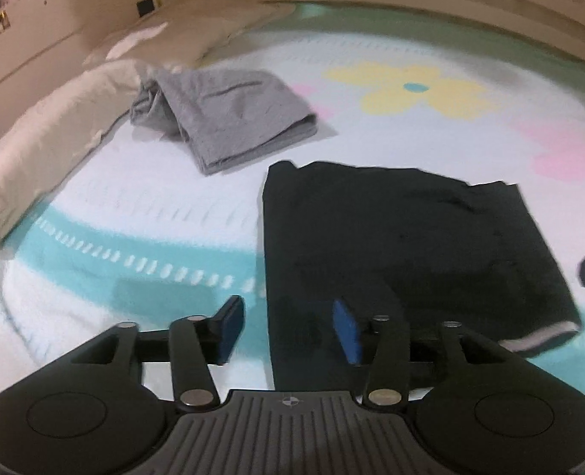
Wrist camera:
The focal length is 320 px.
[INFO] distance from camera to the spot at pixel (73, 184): 0.429 metres
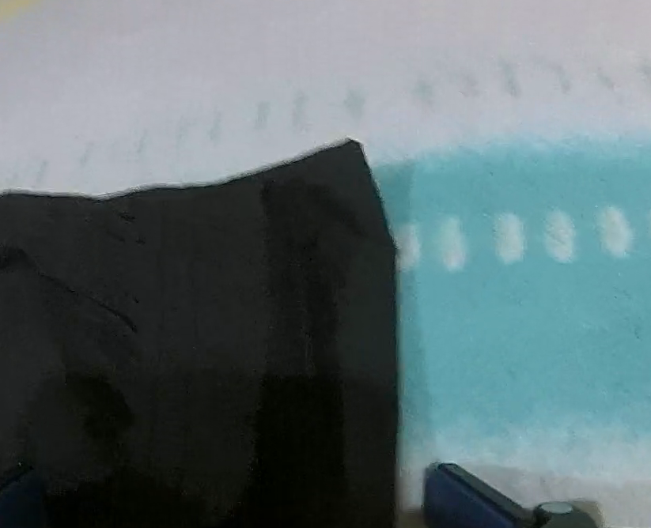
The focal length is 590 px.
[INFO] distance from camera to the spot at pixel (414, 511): 0.132 metres
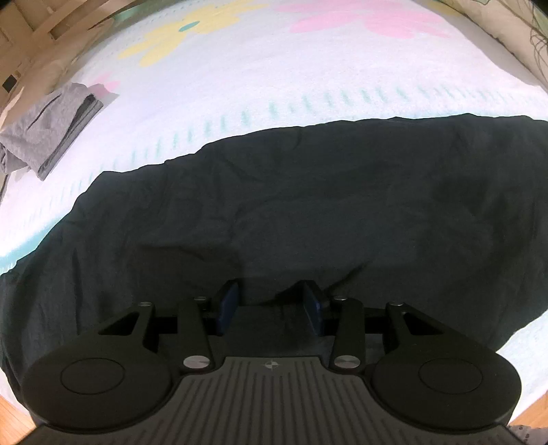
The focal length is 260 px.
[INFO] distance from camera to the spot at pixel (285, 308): 0.147 metres
